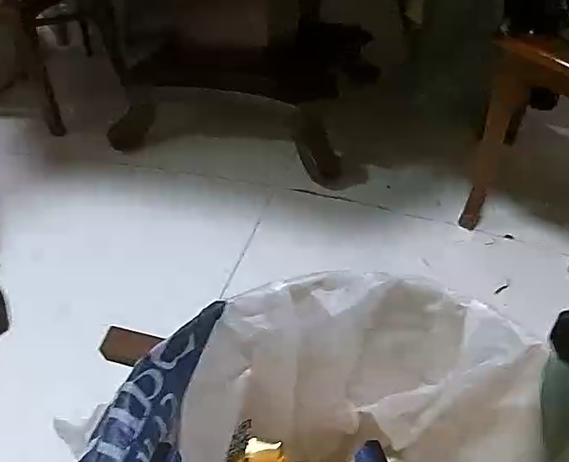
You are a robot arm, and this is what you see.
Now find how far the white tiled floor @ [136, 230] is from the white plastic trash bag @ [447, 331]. approximately 864 mm
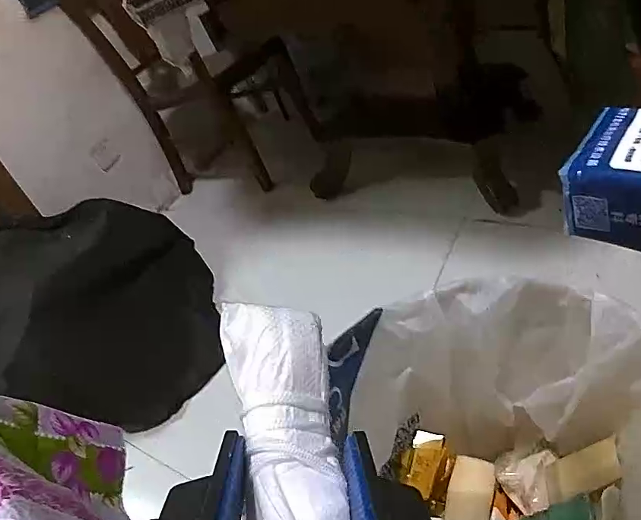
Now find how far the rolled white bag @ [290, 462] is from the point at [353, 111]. approximately 1257 mm
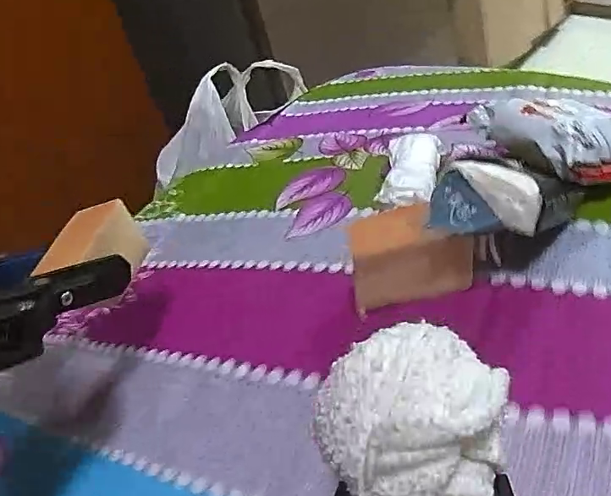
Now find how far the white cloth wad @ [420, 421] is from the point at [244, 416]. approximately 121 mm
